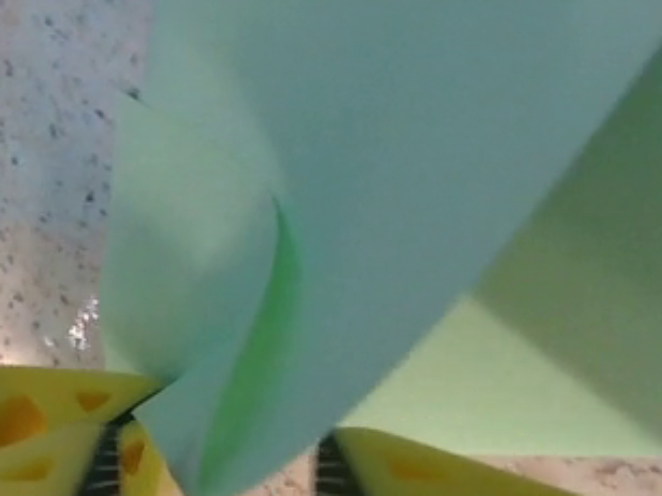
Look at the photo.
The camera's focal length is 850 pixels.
What is the distance between the camera and point (333, 272)?
=> 126mm
Depth of point (177, 412) from the viewer?
=> 147mm
what is distance of point (59, 281) to the camera
=> 182mm
does the camera sit more than 30mm from point (447, 477)
Reply YES or NO.
=> YES
Tell me the distance between the camera and point (98, 339).
=> 181mm
So how far away from us is point (292, 16) in this picture?
=> 114mm
What depth would a depth sensor at the camera report for point (285, 164)?
=> 125mm
